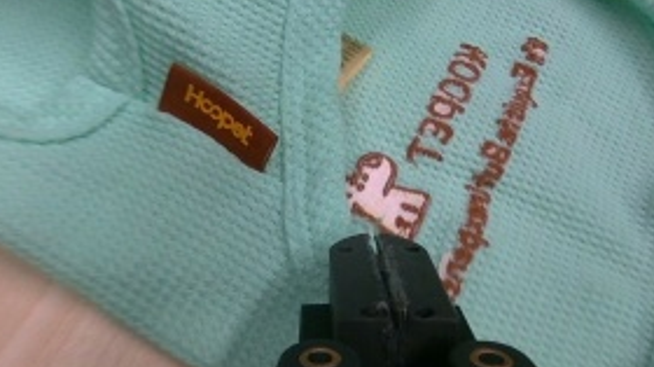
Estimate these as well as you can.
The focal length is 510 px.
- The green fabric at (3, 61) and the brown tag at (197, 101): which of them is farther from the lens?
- The green fabric
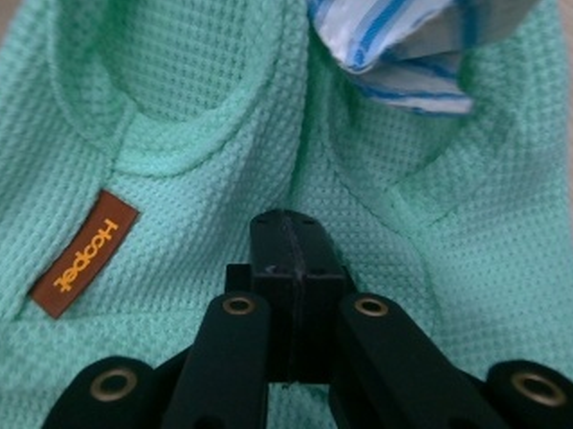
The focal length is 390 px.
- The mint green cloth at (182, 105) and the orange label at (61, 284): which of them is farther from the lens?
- The mint green cloth
